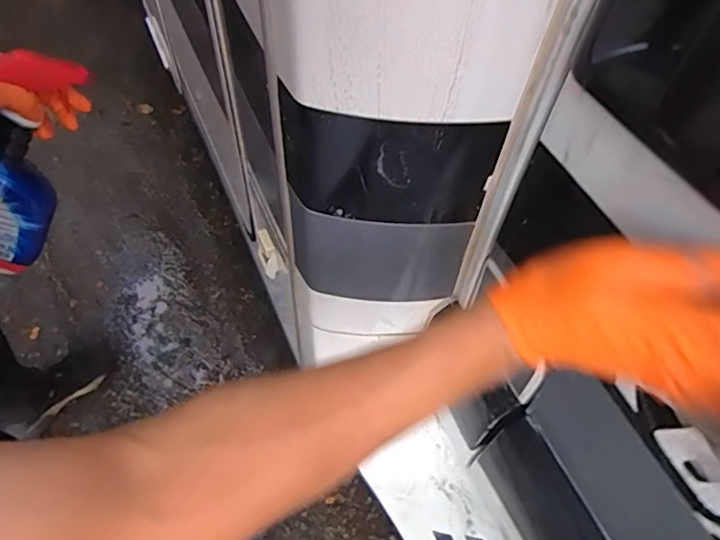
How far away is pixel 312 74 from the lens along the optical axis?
1.259 feet

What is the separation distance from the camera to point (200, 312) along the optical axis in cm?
143.5

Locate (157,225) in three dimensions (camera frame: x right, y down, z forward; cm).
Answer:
(-59.5, -12.9, 158.5)

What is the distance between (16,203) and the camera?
61.4 centimetres

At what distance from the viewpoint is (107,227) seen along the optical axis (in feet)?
5.141

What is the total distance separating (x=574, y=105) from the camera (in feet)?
1.142

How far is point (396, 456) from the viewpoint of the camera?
2.940 ft

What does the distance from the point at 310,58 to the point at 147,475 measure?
0.916 ft

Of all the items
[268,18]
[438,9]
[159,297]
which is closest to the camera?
[438,9]

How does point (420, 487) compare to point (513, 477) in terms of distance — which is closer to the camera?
point (513, 477)

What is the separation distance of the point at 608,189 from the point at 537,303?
3.75 inches

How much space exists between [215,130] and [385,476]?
0.872 m

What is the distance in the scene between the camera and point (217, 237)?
158.1 cm

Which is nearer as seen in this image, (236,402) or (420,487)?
(236,402)

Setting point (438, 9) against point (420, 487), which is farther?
point (420, 487)

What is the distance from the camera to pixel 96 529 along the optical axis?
0.803ft

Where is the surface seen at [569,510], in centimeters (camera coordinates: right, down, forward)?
(20.6, 23.7, 54.4)

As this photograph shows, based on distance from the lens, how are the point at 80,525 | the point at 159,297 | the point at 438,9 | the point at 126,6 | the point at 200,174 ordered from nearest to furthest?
the point at 80,525
the point at 438,9
the point at 159,297
the point at 200,174
the point at 126,6

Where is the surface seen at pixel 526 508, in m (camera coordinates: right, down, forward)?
(0.186, 0.266, 0.617)

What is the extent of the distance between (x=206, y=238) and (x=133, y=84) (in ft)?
2.370

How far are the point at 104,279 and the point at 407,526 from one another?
1.056m

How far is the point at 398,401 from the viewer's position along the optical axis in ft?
1.052

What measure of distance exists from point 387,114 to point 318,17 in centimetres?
8.5
